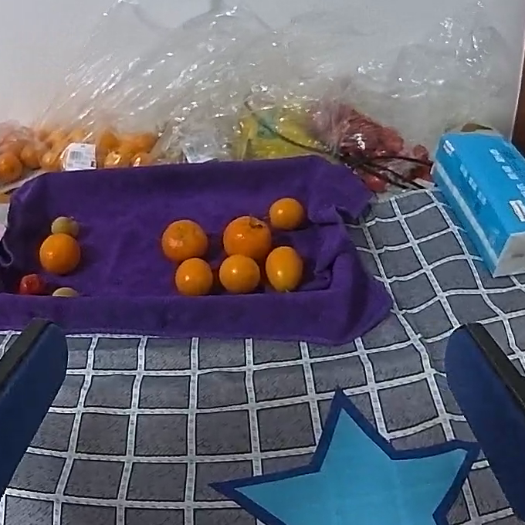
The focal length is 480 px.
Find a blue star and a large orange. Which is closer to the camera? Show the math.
Blue star: pixel (361, 515), depth ≈ 23.2 cm
Large orange: pixel (245, 236), depth ≈ 41.3 cm
Compare the depths: 23.2 < 41.3
Answer: blue star
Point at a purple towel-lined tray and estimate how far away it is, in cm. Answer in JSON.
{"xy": [125, 278], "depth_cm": 42.2}
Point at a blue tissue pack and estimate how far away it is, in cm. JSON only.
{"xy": [519, 228], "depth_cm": 35.7}
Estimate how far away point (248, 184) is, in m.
0.52
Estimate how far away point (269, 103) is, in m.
0.55
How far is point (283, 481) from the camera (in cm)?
25.7
